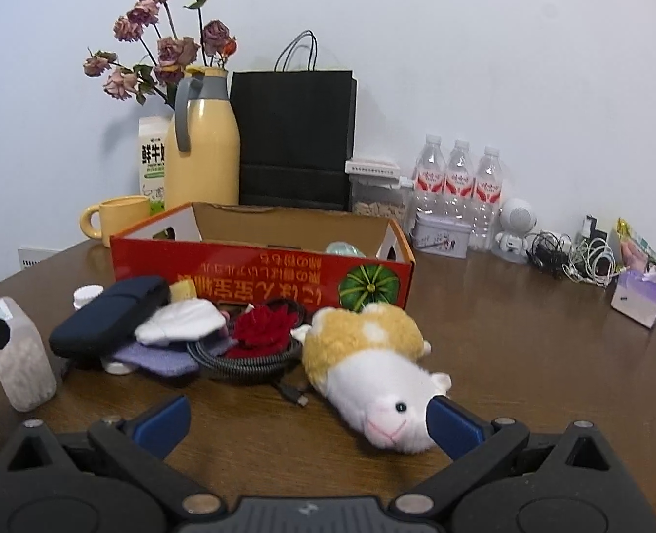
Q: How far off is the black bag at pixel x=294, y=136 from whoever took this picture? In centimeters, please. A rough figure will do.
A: 67 cm
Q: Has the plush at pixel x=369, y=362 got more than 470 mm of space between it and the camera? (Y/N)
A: N
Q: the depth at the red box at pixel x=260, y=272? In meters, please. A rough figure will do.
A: 0.35 m
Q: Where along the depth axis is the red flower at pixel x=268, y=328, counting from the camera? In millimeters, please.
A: 260 mm
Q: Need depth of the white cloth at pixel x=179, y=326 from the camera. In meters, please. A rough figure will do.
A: 0.26 m
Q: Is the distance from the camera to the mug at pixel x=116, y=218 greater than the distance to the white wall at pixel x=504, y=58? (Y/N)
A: N
